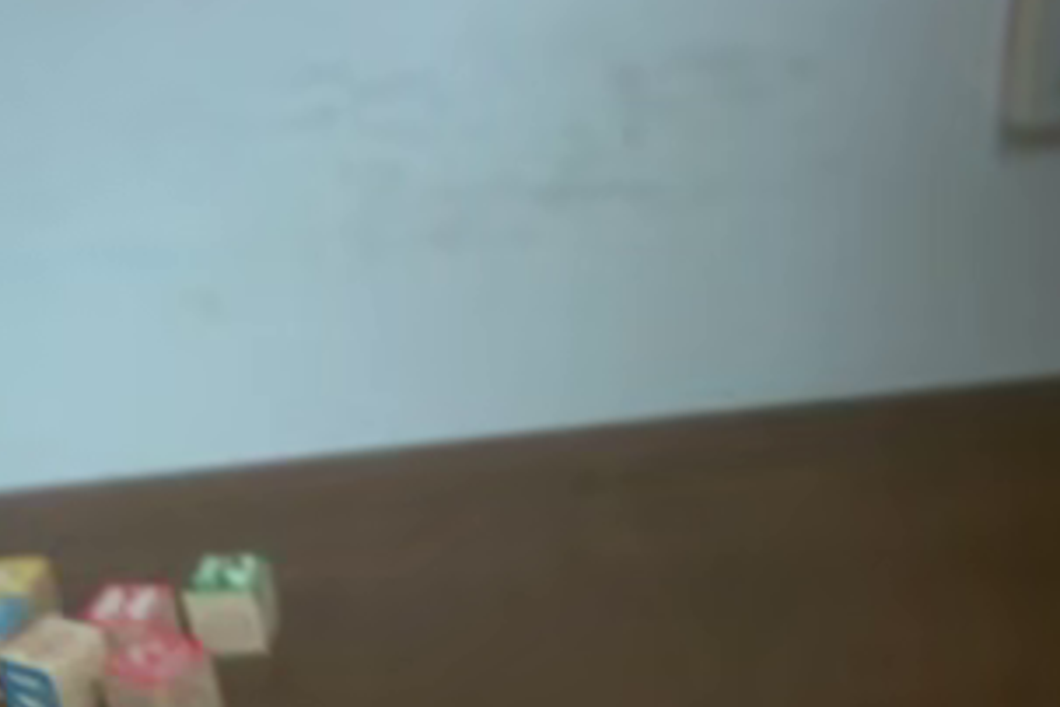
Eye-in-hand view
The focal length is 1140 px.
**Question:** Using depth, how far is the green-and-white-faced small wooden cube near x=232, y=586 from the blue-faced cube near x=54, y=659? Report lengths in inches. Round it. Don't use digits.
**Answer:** Three inches.

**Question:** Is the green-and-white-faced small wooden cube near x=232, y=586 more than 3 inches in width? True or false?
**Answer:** False.

